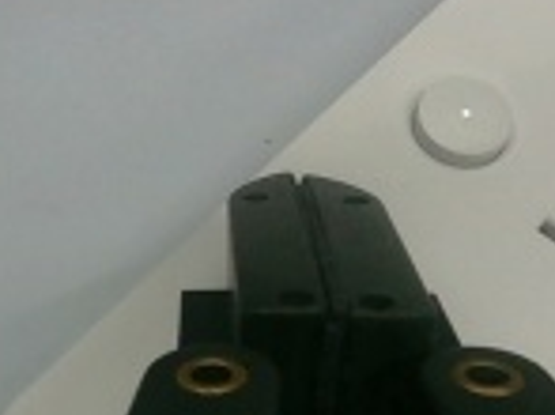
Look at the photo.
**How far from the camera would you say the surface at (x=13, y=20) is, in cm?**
Approx. 17.5 cm.

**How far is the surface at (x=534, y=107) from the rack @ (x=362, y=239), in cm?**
Rack not found.

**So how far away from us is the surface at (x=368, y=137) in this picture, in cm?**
Approx. 12.5 cm.

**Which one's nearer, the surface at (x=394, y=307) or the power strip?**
No power strip in this image.

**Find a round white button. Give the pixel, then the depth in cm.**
(x=462, y=118), 12.4 cm

